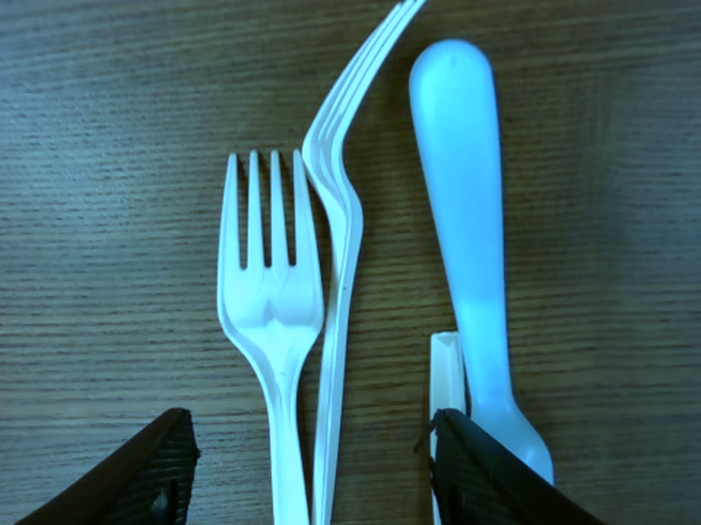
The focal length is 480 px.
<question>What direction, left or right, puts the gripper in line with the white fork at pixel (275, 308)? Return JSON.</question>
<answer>{"result": "left"}</answer>
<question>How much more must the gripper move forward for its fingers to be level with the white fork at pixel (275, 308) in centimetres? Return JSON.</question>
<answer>{"result_cm": 3.7}</answer>
